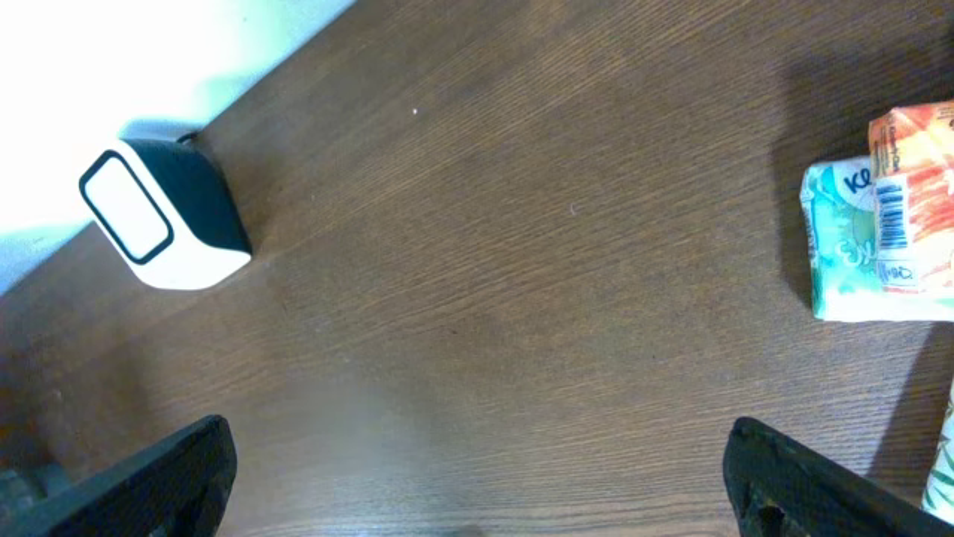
In inches, what are the coordinates of the green packet in a camera-aligned frame (x right, y down, z forward) whose origin is the gripper's fingertip point?
6.8, -0.8, 4.9

